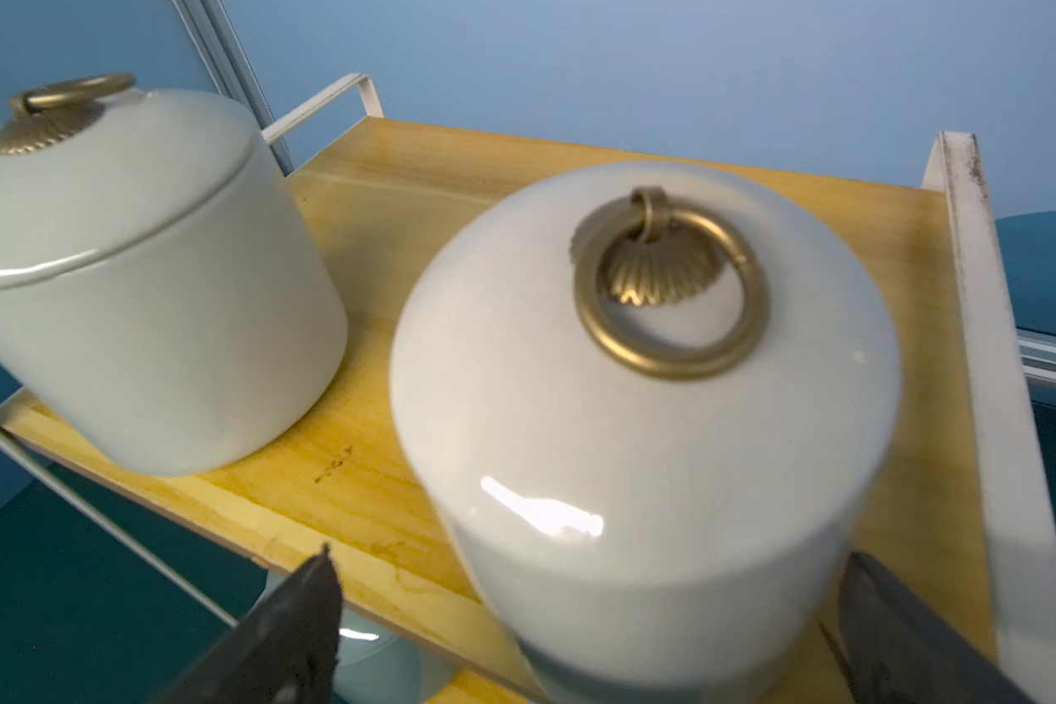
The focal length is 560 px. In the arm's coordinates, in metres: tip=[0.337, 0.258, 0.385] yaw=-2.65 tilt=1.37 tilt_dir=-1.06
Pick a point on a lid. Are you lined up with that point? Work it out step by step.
Lid: pixel (108, 156)
Where the gripper would land, going straight down: (582, 604)
Error right in the image ≈ -0.099 m
Error up in the image ≈ 0.067 m
Image right, in the arm's axes = (cos(yaw), sin(yaw)) = (cos(-2.65), sin(-2.65)) = (-0.882, -0.472)
Image up, in the arm's axes = (-sin(yaw), cos(yaw)) = (0.472, -0.882)
Move = error right * image right + error up * image up = -0.099 * (-0.882, -0.472) + 0.067 * (0.472, -0.882) = (0.119, -0.012) m
New position = tip + move = (0.337, 0.258) + (0.119, -0.012) = (0.456, 0.246) m
Length of the move = sqrt(0.119^2 + (-0.012)^2) = 0.120 m
Lined up (within 0.02 m)? 0.120 >= 0.02, so no
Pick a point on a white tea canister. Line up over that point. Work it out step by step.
White tea canister: pixel (108, 239)
Where the gripper would land, going straight down: (582, 604)
Error right in the image ≈ -0.095 m
Error up in the image ≈ 0.052 m
Image right, in the arm's axes = (cos(yaw), sin(yaw)) = (cos(-2.65), sin(-2.65)) = (-0.882, -0.472)
Image up, in the arm's axes = (-sin(yaw), cos(yaw)) = (0.472, -0.882)
Move = error right * image right + error up * image up = -0.095 * (-0.882, -0.472) + 0.052 * (0.472, -0.882) = (0.108, -0.001) m
New position = tip + move = (0.337, 0.258) + (0.108, -0.001) = (0.445, 0.257) m
Length of the move = sqrt(0.108^2 + (-0.001)^2) = 0.108 m
Lined up already (within 0.02 m)? 0.108 >= 0.02, so no
